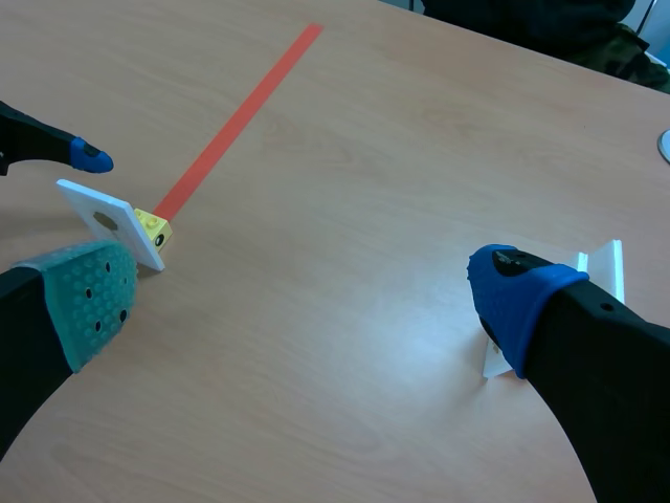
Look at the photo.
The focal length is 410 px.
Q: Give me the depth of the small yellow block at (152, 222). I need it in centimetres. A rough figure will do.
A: about 35 centimetres
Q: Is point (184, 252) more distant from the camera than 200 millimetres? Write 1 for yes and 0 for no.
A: 1
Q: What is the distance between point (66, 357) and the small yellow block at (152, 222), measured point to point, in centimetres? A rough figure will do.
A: about 29 centimetres
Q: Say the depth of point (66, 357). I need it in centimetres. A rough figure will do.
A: about 9 centimetres
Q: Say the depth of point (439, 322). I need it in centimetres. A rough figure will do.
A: about 35 centimetres
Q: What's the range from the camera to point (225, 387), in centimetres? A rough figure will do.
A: about 31 centimetres
